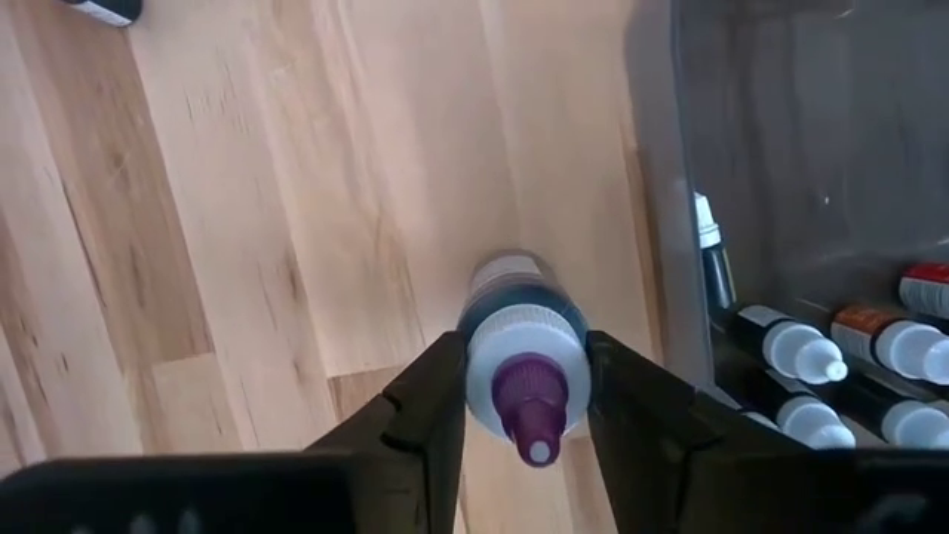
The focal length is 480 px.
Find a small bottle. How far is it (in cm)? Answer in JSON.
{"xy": [894, 341], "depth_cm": 15.4}
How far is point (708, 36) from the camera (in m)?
0.175
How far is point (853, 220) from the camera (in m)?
0.181
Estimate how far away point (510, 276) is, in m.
0.134
